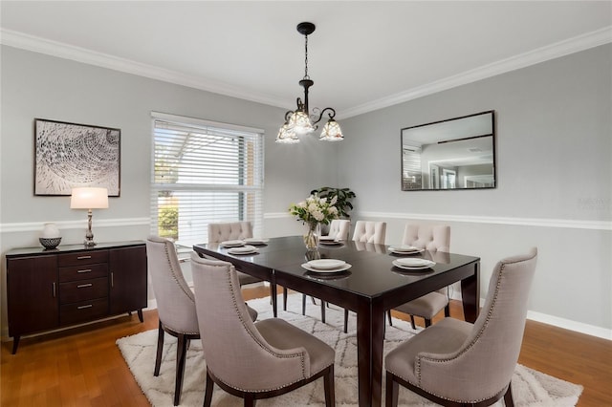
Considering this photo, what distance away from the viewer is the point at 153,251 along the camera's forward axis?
1955 mm

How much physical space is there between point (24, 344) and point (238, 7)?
331cm

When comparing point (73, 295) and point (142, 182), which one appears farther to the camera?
point (142, 182)

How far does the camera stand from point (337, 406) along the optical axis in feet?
6.05

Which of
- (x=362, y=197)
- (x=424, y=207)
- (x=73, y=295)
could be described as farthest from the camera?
(x=362, y=197)

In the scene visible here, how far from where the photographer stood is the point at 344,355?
245 centimetres

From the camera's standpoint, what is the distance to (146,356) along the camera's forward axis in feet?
8.01

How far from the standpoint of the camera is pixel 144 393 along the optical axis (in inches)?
78.5

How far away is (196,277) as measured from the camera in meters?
1.45

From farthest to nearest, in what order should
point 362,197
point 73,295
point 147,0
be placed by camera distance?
point 362,197
point 73,295
point 147,0

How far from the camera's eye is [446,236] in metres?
2.66

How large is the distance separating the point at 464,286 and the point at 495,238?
170 centimetres

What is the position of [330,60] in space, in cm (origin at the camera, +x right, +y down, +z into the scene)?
(26, -151, 335)

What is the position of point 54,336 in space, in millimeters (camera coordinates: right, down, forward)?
(-2270, 1206, 2875)

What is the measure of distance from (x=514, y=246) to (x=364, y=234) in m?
1.63

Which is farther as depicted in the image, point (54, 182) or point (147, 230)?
point (147, 230)

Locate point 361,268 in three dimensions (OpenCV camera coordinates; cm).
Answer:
(34, 40, 193)

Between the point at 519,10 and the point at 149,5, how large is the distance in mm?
2854

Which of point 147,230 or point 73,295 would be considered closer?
point 73,295

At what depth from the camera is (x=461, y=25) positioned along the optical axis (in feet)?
8.83

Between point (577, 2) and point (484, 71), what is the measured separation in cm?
117

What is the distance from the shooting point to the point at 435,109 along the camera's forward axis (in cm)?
404

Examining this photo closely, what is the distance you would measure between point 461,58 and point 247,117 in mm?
2673
